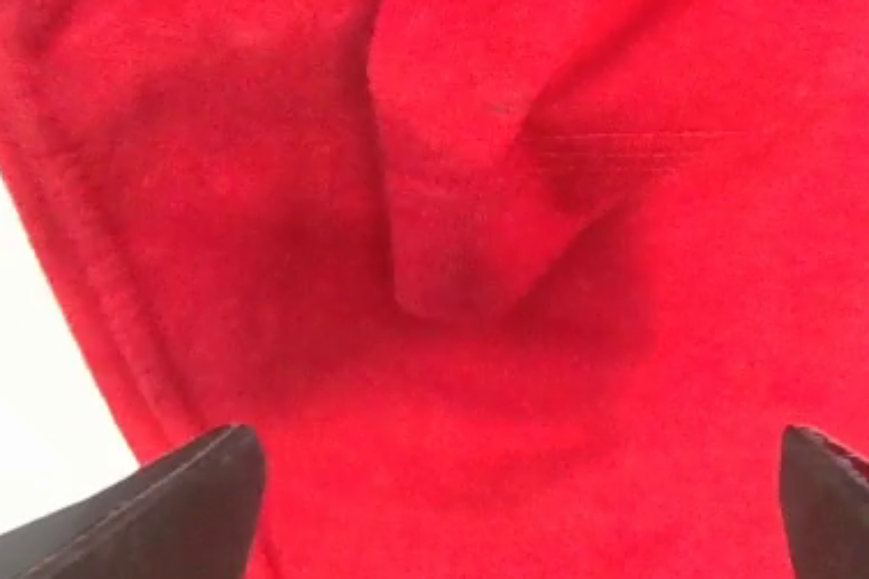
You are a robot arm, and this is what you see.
Prompt: For this frame, decide whether the end effector is aligned with the cloth located at (x=522, y=123) to within 0.04 meters.
[a] Yes [b] No
Response: a

Prompt: How much more must the gripper move forward for its fingers to be level with the cloth located at (x=522, y=123)?
[a] 0.098 meters [b] 0.052 meters
Response: b

